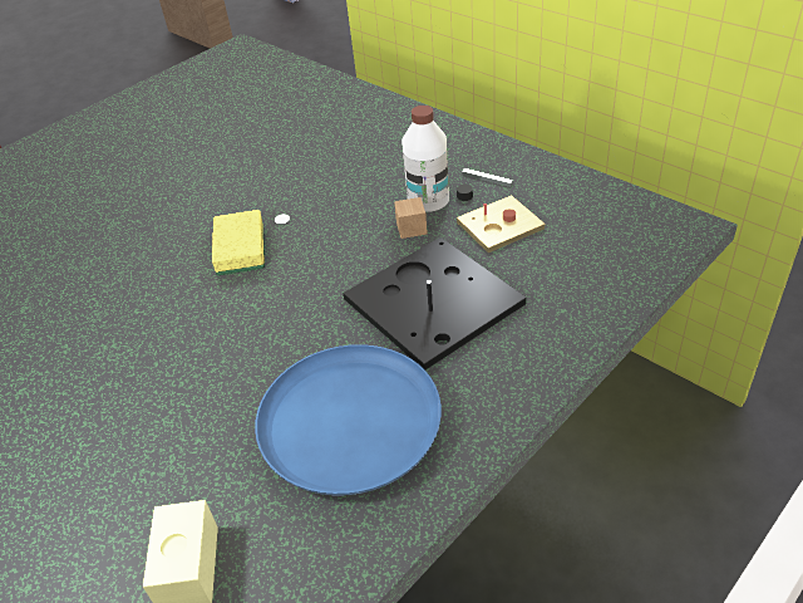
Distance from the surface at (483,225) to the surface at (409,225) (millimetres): 104
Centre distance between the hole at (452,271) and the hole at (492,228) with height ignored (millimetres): 107
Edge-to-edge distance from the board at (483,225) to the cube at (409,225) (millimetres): 46
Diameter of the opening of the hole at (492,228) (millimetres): 25
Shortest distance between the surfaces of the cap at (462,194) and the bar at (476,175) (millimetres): 37
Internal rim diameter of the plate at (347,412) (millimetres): 201
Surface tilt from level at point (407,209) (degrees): 1
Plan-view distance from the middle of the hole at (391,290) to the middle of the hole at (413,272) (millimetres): 42
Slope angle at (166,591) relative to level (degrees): 90
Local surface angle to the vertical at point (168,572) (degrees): 90
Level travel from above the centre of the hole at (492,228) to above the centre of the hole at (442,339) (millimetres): 223
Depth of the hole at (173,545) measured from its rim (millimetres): 4
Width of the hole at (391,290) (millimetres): 22
